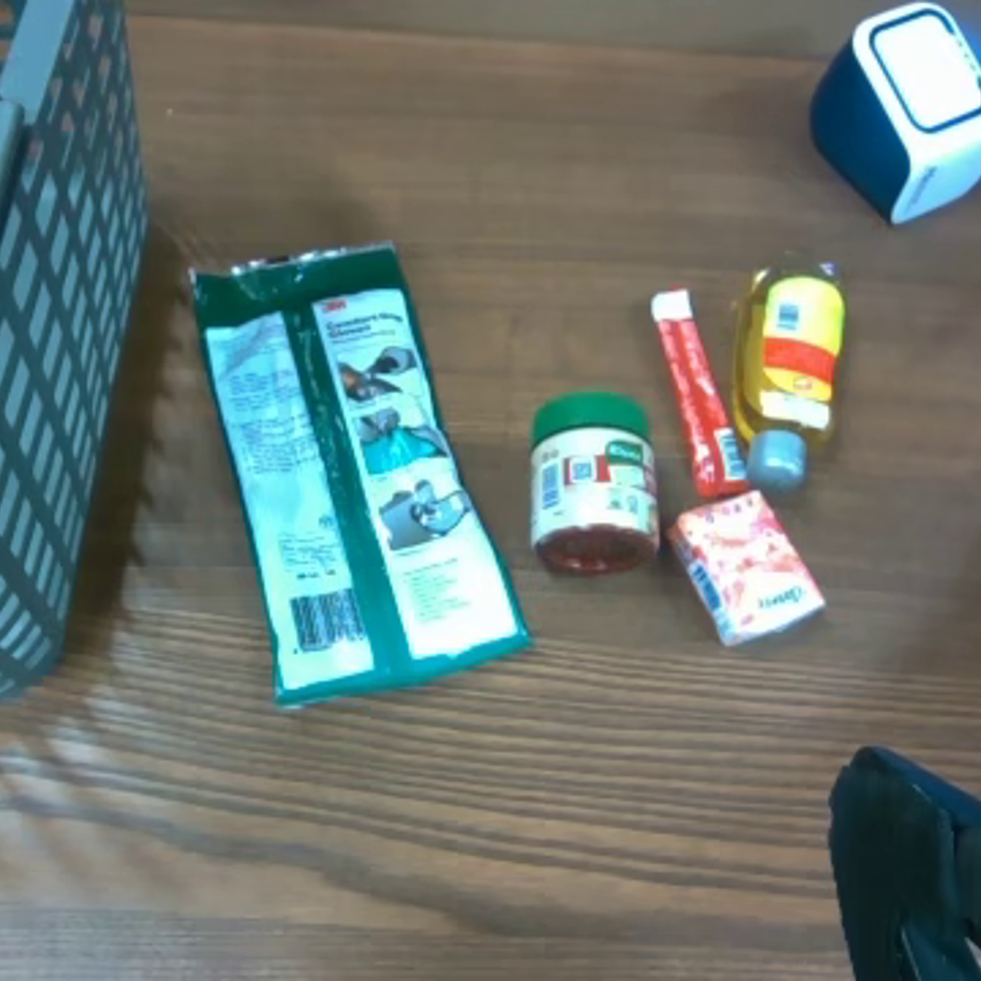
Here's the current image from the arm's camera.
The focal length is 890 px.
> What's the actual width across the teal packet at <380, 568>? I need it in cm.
Maybe 12.5 cm.
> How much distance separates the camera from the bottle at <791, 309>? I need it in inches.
The depth is 21.3 in.
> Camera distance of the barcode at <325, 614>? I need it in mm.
I'd say 474 mm.
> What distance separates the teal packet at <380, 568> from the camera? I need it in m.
That's 0.488 m.
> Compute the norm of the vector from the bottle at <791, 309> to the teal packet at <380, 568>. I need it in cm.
It comes to 30.1 cm.
